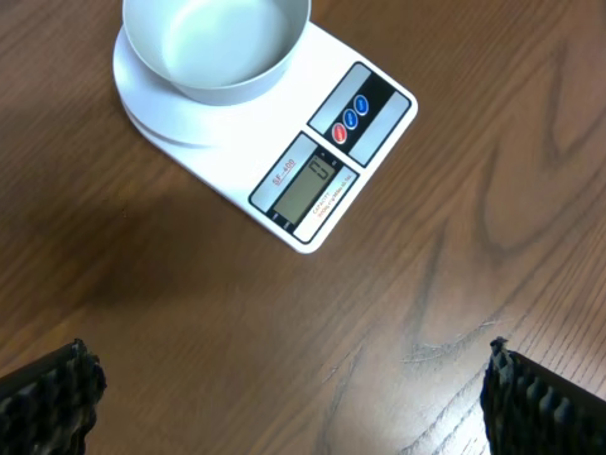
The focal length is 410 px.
What's the distance to pixel column 351, row 296 from the camera position?
A: 12.0 inches B: 23.7 inches
Answer: A
Could you estimate how far pixel column 67, row 418 is from the camera?
A: 6.6 inches B: 4.7 inches C: 9.3 inches D: 3.4 inches
Answer: D
Depth estimate for pixel column 67, row 258, please.
A: 1.2 inches B: 12.0 inches C: 2.5 inches D: 5.5 inches
Answer: B
How far does pixel column 67, row 418 sit from pixel column 470, row 178?
A: 5.7 inches B: 26.2 inches C: 12.2 inches D: 56.1 inches
Answer: C
Say the depth of pixel column 1, row 85.
A: 32.3 inches B: 20.6 inches C: 8.4 inches D: 13.1 inches
Answer: D
Pixel column 470, row 178 — depth?
A: 7.4 inches B: 22.0 inches C: 12.8 inches D: 38.0 inches
Answer: C
Could you estimate how far pixel column 397, row 180 is from the camera?
A: 5.8 inches B: 1.2 inches C: 2.6 inches D: 12.7 inches
Answer: D
How far away from the viewer does pixel column 312, row 70 sit?
A: 8.0 inches B: 12.3 inches C: 5.1 inches D: 19.2 inches
Answer: B
